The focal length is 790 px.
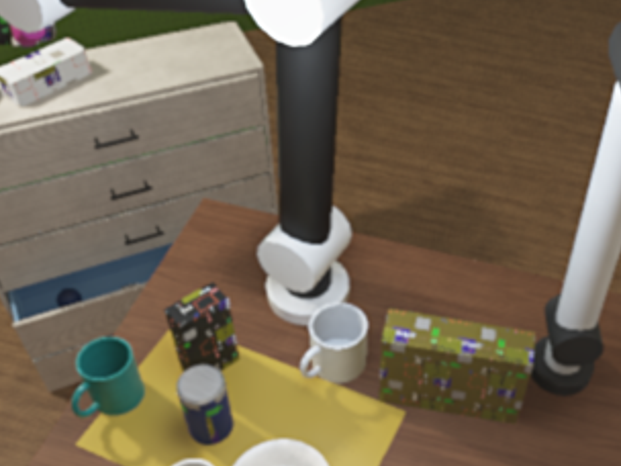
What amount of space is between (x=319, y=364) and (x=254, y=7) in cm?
56.2

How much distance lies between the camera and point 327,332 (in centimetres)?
130.4

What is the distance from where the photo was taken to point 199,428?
3.821ft

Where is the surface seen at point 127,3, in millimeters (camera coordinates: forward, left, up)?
(1049, 222, 284)

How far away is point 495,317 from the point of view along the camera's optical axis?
52.91 inches

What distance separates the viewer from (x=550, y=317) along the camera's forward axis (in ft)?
3.870

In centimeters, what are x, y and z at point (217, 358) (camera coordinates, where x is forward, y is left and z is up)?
(126.8, 14.3, -19.8)

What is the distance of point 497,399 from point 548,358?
12.8 cm

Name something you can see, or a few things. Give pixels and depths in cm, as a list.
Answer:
- box (454, 366): 112.5 cm
- mug (336, 332): 131.0 cm

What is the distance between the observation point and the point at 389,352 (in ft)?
3.733

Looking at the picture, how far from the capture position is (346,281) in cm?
137.2

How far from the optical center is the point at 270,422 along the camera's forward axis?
122.5cm

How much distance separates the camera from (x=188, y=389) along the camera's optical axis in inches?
44.53

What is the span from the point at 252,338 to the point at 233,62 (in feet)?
3.150
